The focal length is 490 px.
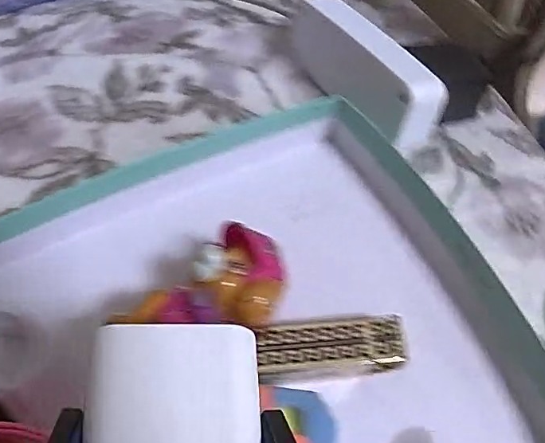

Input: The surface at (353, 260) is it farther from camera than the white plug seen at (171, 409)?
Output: yes
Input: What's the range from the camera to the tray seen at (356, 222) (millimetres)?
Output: about 247 mm
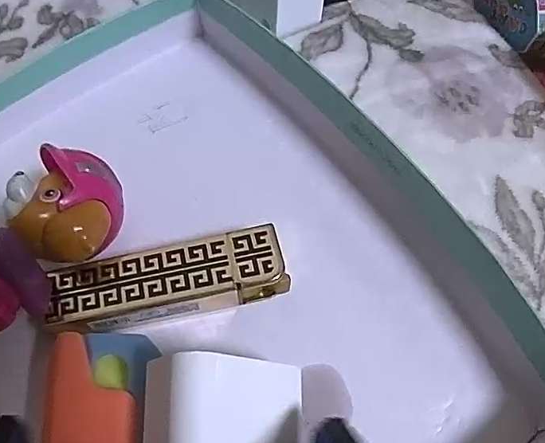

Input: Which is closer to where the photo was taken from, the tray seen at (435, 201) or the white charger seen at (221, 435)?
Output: the white charger
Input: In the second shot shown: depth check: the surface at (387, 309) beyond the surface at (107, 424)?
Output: yes
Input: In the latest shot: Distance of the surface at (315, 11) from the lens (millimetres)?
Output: about 220 mm
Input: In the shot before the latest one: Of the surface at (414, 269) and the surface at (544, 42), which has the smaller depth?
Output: the surface at (414, 269)
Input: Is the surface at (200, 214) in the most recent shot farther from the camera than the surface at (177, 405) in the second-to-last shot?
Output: yes
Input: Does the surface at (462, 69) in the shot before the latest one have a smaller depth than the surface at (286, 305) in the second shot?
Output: no
